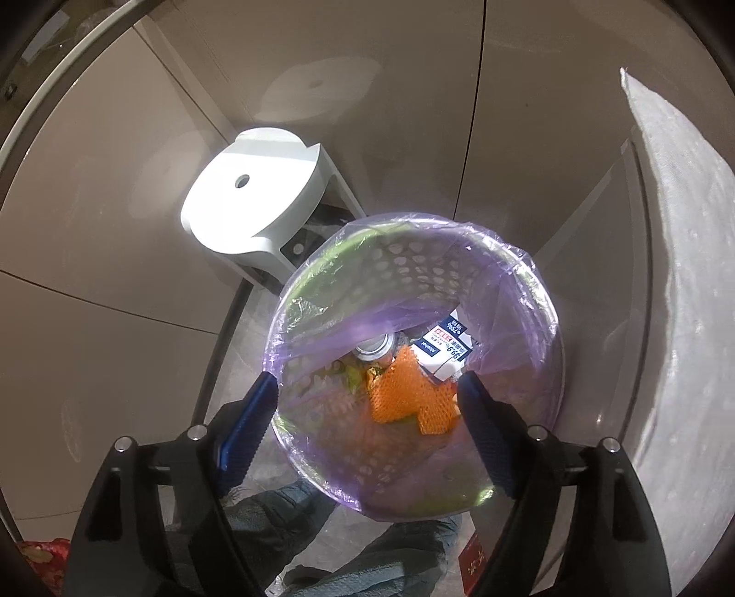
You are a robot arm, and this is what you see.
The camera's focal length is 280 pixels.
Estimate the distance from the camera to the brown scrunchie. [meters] not in frame
What depth would a depth sensor at the camera report for the white round stool (meters)? 0.436
Point to the round trash bin, then give the depth in meters. (294, 299), 0.254 m
Point to a blue-and-white wipes pack. (443, 352)
